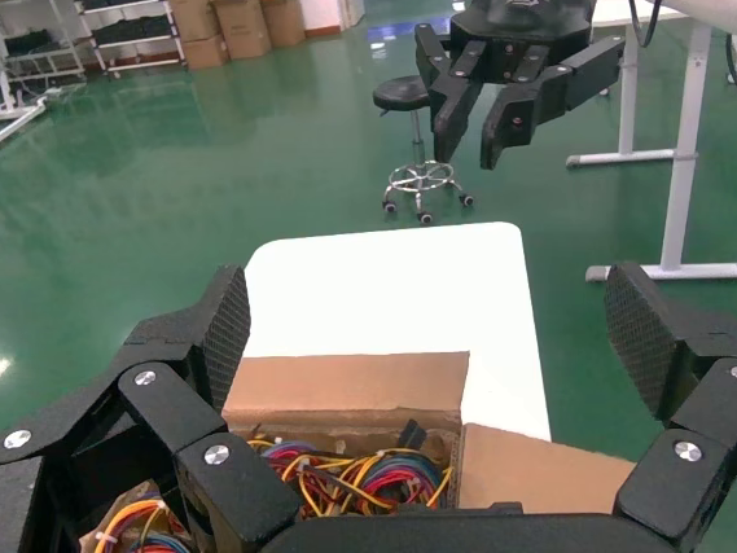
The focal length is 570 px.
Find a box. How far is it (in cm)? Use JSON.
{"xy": [237, 9], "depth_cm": 516.9}
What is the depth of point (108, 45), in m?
5.332
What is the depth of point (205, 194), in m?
3.088
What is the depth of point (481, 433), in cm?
40.8
